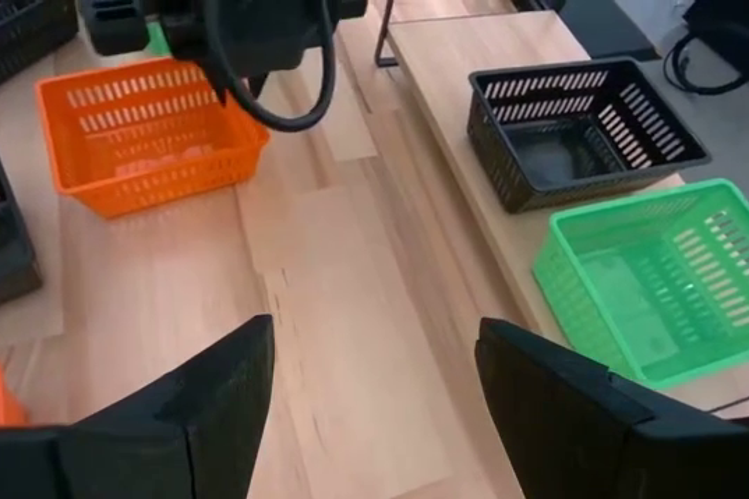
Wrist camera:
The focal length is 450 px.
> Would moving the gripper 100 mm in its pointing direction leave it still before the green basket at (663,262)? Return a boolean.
True
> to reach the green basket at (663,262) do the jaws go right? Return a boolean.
True
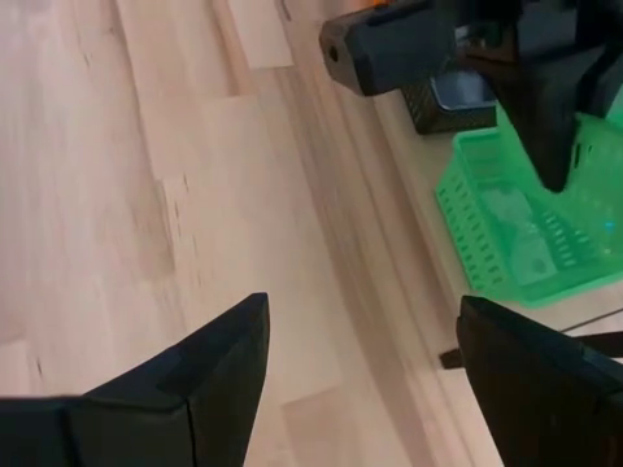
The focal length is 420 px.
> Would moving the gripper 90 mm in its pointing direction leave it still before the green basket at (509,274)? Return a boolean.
True
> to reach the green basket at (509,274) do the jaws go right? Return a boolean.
True
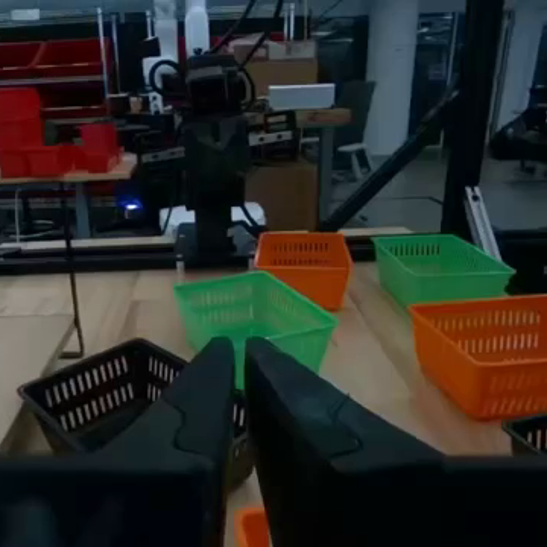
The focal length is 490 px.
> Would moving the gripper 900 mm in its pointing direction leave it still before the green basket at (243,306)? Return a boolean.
False
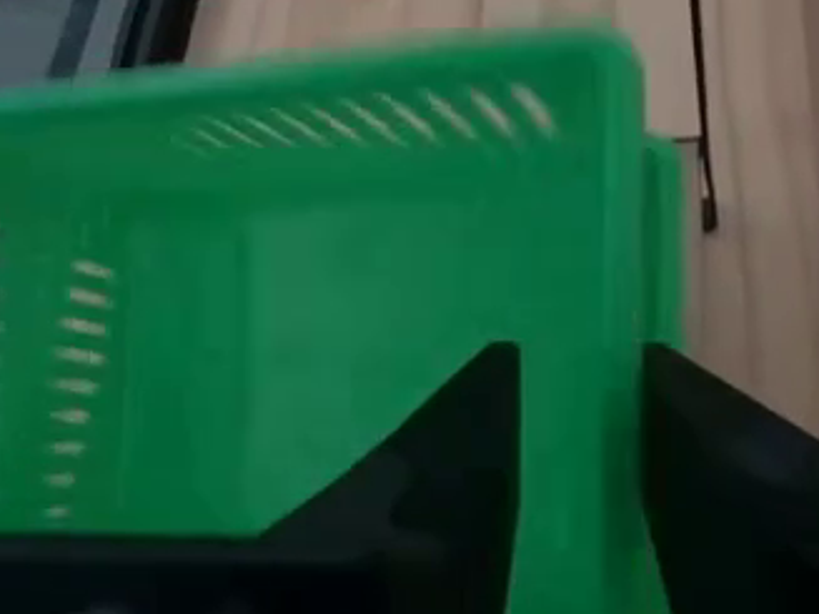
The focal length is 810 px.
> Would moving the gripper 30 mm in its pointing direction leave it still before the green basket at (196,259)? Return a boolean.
True
